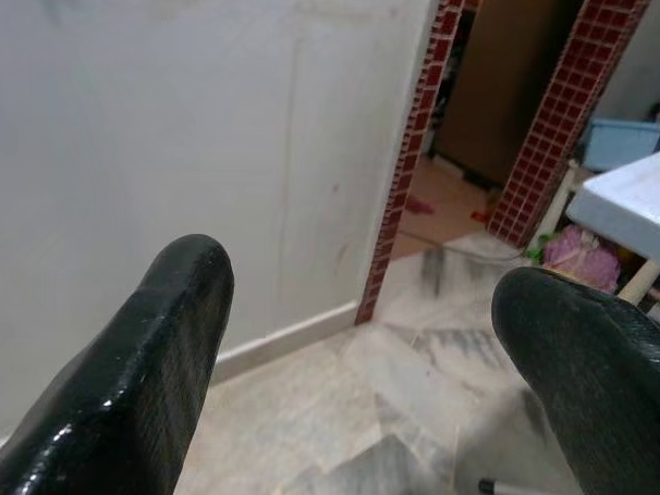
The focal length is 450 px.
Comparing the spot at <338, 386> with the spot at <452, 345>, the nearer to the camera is the spot at <338, 386>.
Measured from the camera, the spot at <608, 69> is 1427 mm away.
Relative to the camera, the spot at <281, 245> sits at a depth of 941 mm.
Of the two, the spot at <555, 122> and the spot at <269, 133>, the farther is the spot at <555, 122>.
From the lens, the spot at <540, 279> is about 91 mm away.
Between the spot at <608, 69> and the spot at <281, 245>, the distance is 1265 mm.
